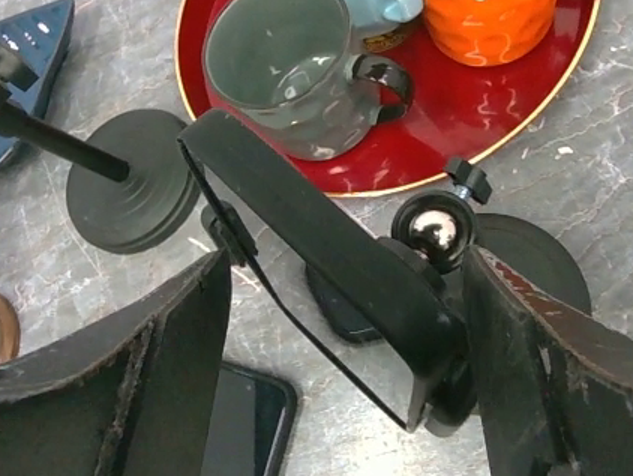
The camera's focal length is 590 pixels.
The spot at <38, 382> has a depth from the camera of 7.5 centimetres.
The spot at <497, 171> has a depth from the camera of 35.4 centimetres.
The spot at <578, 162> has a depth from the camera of 33.9 centimetres.
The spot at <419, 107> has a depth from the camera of 38.0 centimetres.
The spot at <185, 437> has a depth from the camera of 11.5 centimetres.
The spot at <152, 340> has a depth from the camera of 9.7 centimetres.
